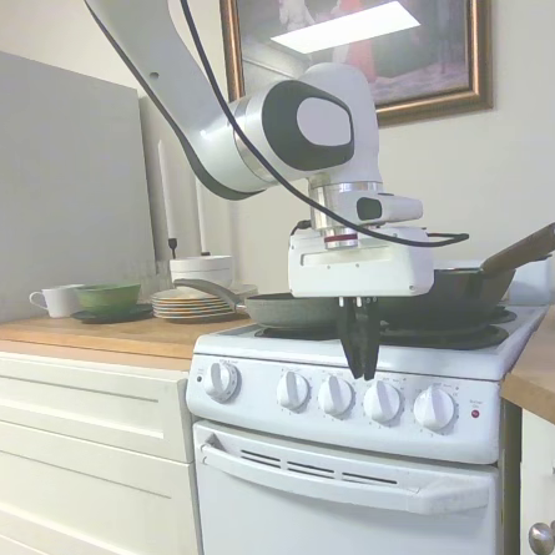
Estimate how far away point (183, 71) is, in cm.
50.3
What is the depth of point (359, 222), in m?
0.52
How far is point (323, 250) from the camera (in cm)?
59.0
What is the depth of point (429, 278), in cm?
51.8
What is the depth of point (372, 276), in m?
0.54
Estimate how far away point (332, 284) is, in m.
0.58
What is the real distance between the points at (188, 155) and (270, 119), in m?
0.14
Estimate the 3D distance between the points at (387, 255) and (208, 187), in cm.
21.3
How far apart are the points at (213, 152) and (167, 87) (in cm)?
7.4
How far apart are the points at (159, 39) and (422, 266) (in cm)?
33.7
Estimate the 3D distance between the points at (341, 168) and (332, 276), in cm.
12.5
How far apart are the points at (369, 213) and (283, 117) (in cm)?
12.8
